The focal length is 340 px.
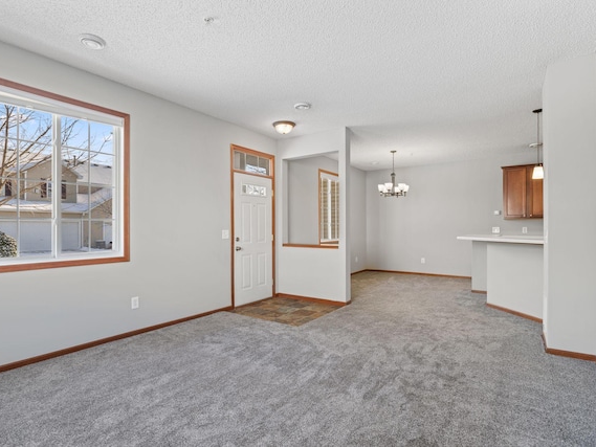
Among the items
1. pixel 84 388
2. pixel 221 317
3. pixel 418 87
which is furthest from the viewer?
pixel 221 317

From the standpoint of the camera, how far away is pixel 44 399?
2.31m

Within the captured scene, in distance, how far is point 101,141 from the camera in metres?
3.54

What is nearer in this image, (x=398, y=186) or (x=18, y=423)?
(x=18, y=423)

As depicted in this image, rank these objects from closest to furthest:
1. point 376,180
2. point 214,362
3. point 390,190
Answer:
1. point 214,362
2. point 390,190
3. point 376,180

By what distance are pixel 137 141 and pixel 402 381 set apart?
358 cm

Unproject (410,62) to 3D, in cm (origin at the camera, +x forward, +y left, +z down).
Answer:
(319, -105, -151)

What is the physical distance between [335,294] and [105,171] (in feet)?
11.7

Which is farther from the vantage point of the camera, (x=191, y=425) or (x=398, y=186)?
(x=398, y=186)

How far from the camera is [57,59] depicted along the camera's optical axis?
3043 mm

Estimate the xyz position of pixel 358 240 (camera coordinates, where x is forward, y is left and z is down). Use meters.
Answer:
(8.64, -1.54, 0.43)

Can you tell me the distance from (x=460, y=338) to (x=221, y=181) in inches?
141

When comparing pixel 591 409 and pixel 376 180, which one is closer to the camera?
pixel 591 409

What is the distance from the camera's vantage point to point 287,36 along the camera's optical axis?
8.93 feet

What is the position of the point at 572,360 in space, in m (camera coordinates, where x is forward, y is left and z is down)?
(3.06, -2.43, 1.22)

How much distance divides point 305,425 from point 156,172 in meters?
3.15

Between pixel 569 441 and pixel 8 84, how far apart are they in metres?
4.75

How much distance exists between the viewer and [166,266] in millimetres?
4026

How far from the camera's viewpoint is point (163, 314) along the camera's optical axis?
401 centimetres

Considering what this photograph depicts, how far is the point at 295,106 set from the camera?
14.0ft

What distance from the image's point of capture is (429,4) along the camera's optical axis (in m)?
2.37

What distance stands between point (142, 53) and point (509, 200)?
6.94 metres

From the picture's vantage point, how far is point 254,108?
4.36 metres
